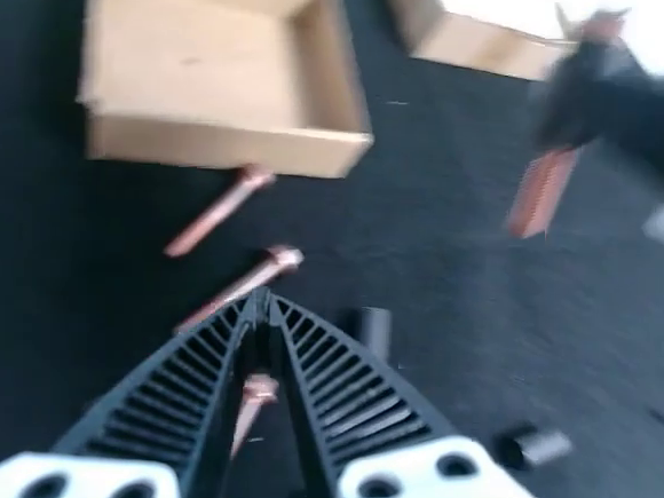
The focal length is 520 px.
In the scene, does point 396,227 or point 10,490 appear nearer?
point 10,490

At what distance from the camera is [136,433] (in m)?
0.084

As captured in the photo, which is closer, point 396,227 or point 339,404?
point 339,404

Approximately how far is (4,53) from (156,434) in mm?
319

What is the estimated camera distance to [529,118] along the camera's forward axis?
1.524 ft

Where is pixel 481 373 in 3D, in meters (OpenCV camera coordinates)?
(0.086, 0.072, 0.301)

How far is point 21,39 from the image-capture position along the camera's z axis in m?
0.320

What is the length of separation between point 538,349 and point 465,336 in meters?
0.052

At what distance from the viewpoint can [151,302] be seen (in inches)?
10.00

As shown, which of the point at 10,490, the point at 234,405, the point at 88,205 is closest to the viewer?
the point at 10,490

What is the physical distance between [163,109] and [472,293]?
0.745 ft

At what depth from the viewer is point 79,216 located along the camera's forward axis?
0.875ft

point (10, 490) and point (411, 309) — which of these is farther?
point (411, 309)

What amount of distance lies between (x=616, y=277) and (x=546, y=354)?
0.354 ft

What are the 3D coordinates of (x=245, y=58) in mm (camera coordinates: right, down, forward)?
(-63, -138, 374)

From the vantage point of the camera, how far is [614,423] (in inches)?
12.42

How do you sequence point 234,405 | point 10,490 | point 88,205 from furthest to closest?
1. point 88,205
2. point 234,405
3. point 10,490

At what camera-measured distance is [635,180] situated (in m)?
0.476

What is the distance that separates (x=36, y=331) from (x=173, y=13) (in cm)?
25.1

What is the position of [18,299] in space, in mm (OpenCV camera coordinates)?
(-143, 23, 234)

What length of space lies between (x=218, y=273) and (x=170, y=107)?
0.394ft

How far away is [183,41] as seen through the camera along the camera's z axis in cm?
36.1

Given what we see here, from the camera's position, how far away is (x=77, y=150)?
0.290 m
